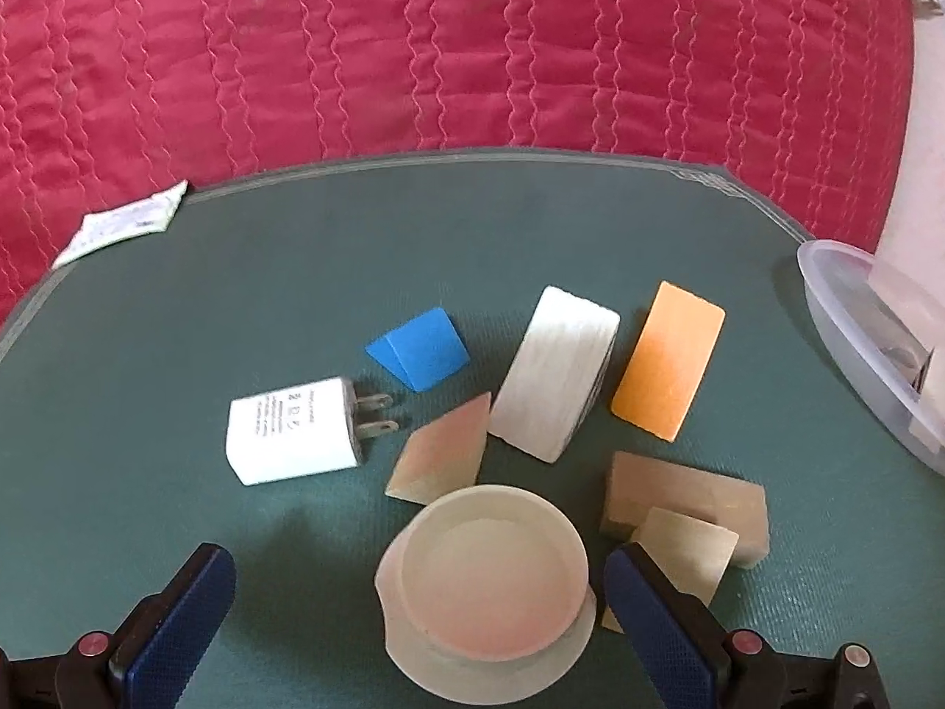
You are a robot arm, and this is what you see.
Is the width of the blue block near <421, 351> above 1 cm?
yep
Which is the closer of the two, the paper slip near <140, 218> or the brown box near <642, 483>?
the brown box
